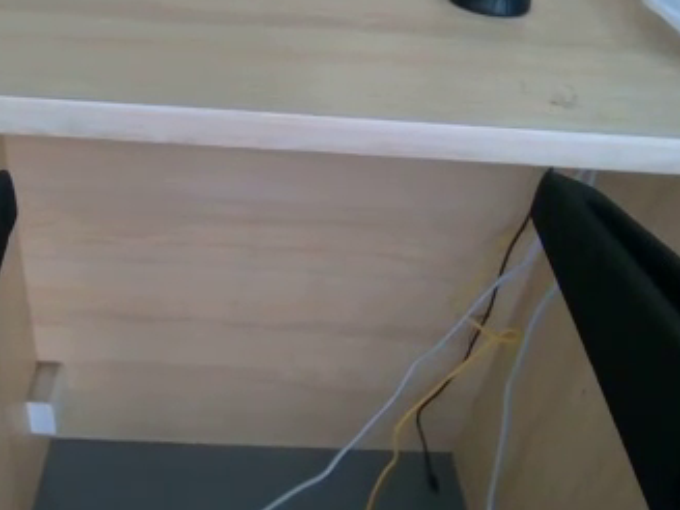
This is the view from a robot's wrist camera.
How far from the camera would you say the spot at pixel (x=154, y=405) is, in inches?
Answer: 46.9 inches.
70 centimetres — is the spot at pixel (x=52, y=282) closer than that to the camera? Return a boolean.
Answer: False
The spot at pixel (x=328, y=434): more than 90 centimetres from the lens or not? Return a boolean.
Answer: True
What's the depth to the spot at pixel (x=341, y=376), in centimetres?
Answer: 117.1 centimetres.
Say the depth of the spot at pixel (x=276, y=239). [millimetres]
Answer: 966 millimetres.
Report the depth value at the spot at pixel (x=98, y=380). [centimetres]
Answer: 113.7 centimetres.
